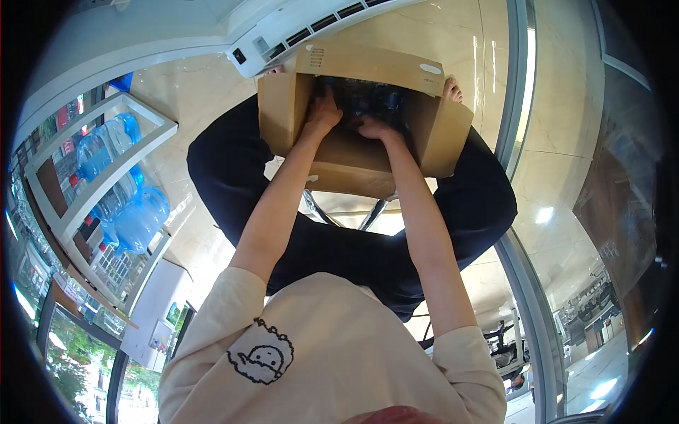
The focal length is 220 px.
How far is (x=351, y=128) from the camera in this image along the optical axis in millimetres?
526

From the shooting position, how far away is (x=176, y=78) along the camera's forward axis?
0.560 metres

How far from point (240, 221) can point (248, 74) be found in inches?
10.61

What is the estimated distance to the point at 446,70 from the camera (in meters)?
0.522

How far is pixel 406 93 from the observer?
0.518 metres

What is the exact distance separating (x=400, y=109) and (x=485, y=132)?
1.274 ft

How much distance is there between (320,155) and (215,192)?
0.220 metres

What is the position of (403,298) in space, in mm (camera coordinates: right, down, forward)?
(139, 185, 423)

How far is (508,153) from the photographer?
314 mm

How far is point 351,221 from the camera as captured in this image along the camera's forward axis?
98.0cm

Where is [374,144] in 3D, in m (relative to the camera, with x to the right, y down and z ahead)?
(0.089, -0.162, 0.500)

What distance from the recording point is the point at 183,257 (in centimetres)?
135.0

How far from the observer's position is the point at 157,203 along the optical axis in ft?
3.045

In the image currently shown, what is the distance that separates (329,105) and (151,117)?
2.801ft

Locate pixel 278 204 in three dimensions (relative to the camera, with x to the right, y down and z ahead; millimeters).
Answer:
(-87, -10, 310)

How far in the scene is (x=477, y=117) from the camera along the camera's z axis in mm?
625

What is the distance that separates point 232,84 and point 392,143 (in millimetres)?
616
